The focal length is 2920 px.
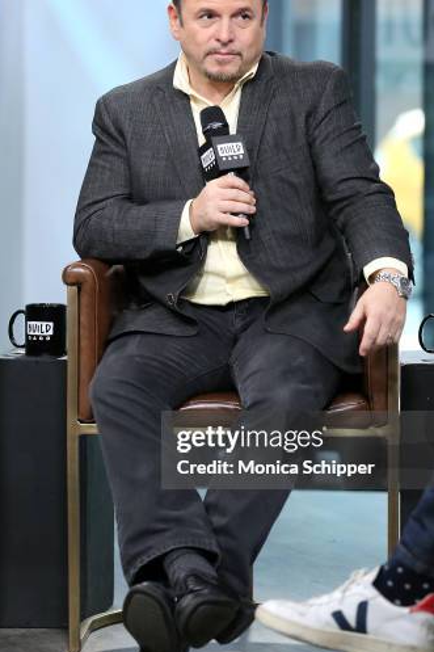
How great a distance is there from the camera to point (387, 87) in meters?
12.1

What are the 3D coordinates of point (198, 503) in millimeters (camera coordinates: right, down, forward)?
(-34, 328, 5415)

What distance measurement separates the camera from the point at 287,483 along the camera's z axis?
5477mm

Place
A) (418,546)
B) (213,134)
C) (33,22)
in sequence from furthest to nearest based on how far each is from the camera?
(33,22) → (213,134) → (418,546)

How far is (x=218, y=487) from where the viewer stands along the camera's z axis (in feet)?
17.9

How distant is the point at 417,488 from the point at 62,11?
460cm

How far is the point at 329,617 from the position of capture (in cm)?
485

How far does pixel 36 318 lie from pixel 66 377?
0.50 ft

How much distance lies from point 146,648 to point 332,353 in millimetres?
841

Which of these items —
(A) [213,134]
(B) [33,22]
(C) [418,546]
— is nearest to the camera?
(C) [418,546]

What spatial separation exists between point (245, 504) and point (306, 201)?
1042 mm

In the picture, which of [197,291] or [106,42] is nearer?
[197,291]

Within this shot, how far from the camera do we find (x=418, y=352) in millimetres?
6742

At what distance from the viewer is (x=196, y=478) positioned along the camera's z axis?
5521 millimetres

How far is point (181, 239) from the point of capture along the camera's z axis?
607 centimetres

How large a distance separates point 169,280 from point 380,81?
19.8ft

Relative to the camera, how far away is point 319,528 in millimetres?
8658

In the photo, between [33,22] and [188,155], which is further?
[33,22]

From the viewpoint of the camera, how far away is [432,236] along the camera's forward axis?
12325mm

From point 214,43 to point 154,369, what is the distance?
2.44 ft

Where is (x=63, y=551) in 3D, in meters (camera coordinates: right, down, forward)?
(-0.35, 0.51, 6.59)

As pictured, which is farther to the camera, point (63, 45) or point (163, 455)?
point (63, 45)

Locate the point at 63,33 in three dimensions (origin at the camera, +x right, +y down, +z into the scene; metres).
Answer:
(-0.55, -1.06, 10.56)
